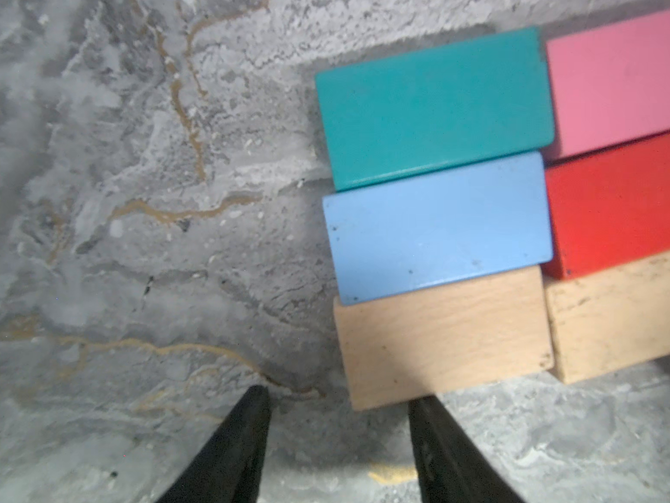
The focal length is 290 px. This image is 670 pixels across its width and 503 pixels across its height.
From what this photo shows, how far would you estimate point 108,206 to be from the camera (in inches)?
3.56

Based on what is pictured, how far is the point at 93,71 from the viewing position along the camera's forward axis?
0.085 m

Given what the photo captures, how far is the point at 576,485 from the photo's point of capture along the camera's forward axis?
10.5 cm

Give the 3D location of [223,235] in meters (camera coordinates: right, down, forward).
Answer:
(-0.035, -0.005, 0.092)

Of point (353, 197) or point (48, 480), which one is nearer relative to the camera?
point (353, 197)

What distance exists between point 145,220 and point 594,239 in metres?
0.131

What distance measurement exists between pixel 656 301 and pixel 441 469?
0.246ft

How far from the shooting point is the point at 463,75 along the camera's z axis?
2.81 inches

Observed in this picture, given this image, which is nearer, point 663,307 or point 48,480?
point 663,307

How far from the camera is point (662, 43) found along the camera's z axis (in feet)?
0.232

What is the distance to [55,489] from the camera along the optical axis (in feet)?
0.339

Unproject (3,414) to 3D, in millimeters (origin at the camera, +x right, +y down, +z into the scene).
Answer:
(-109, 50, 100)

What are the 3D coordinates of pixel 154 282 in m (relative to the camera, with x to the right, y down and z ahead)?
(-0.057, 0.009, 0.094)

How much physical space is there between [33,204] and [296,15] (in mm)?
97

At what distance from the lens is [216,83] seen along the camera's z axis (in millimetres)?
85

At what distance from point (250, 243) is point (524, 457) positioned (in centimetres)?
11.7

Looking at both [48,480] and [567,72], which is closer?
[567,72]

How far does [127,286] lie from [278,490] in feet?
0.270

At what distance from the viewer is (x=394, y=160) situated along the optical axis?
0.244 feet

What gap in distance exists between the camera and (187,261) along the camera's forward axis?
93mm

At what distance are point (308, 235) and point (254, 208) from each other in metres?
0.018
